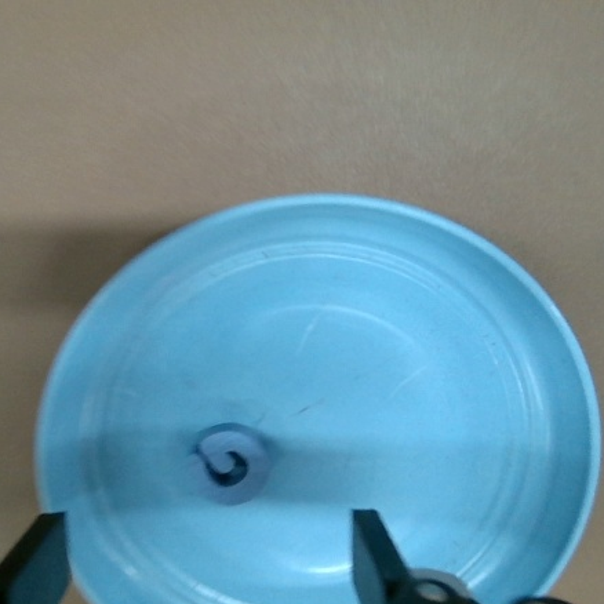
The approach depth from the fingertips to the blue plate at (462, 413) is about 4 cm.
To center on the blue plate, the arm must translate right.
